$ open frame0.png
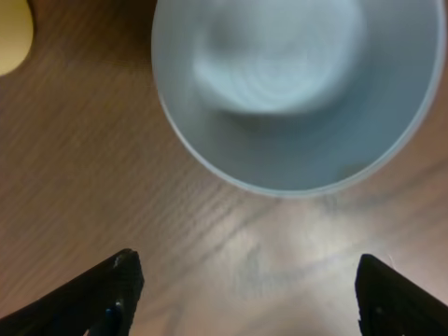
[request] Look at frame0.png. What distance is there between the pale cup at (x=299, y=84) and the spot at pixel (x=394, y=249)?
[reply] 13.4 cm
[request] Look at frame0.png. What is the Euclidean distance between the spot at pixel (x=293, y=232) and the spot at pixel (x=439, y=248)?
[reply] 10.7 cm
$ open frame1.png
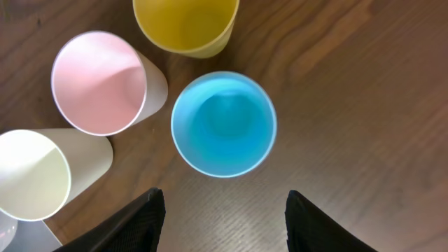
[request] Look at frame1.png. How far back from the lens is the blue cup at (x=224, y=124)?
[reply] 24.4 cm
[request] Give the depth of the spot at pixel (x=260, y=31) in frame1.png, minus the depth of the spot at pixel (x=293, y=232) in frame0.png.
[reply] 3.4 cm
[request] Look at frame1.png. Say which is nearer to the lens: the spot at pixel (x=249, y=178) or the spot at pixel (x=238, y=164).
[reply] the spot at pixel (x=238, y=164)
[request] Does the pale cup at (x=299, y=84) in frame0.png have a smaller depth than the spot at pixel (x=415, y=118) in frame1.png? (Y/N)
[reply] Y
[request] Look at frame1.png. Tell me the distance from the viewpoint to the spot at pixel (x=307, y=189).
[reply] 24.7 cm
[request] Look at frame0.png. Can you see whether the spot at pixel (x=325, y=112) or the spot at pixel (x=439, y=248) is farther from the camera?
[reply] the spot at pixel (x=439, y=248)
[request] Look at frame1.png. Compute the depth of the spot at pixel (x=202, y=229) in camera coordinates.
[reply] 26.3 cm
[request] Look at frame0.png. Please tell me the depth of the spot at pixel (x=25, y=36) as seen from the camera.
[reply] 15.5 cm
